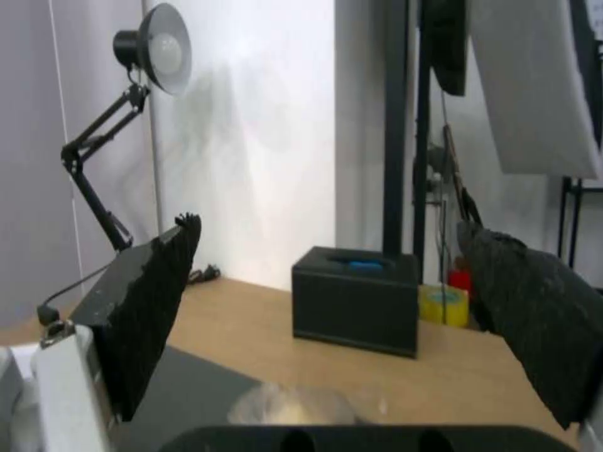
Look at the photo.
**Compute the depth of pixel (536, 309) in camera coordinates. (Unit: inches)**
approx. 3.3 inches

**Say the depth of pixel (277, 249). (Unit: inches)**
approx. 27.9 inches

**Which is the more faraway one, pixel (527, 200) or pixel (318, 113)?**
pixel (527, 200)

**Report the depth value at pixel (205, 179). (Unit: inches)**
approx. 31.4 inches

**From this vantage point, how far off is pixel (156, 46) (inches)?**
approx. 22.5 inches

